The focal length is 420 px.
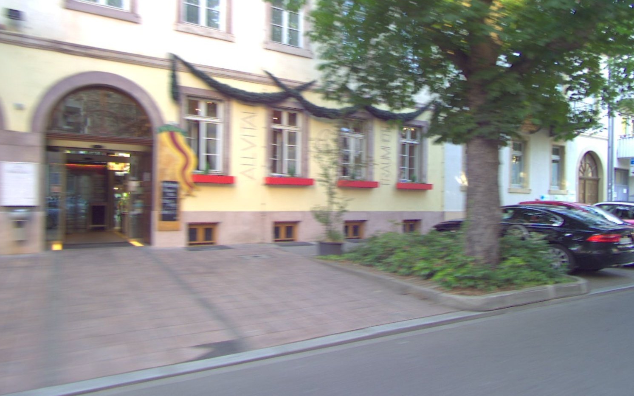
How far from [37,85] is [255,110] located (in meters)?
4.97

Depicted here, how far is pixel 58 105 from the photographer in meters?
10.6

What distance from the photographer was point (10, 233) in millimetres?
8111

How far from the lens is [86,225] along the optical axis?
15.3 m

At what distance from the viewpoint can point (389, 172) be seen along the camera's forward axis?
13.8m

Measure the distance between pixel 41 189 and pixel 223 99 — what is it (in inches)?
194

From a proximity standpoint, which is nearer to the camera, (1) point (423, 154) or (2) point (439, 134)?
(2) point (439, 134)

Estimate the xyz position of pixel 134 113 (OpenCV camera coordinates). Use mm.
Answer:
(-5067, -2266, 11410)

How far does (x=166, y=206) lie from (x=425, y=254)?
6.21m

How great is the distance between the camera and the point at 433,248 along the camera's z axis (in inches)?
289

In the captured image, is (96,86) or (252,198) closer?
(96,86)

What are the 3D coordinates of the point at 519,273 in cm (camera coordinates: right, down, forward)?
(328, 118, 693)

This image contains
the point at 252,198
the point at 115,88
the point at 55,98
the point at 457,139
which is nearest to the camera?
the point at 457,139

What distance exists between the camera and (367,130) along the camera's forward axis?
13.3 m

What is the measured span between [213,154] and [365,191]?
4.90m

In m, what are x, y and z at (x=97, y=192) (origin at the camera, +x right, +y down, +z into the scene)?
(-8.57, -0.19, 15.97)

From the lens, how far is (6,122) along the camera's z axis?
8.31 metres

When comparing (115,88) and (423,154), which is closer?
(115,88)

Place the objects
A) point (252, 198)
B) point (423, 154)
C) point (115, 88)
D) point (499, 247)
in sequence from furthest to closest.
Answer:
1. point (423, 154)
2. point (252, 198)
3. point (115, 88)
4. point (499, 247)

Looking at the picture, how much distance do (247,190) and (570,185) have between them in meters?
16.2

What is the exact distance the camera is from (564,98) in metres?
9.34

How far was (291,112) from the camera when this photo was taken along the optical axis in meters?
12.5

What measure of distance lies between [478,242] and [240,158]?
646cm
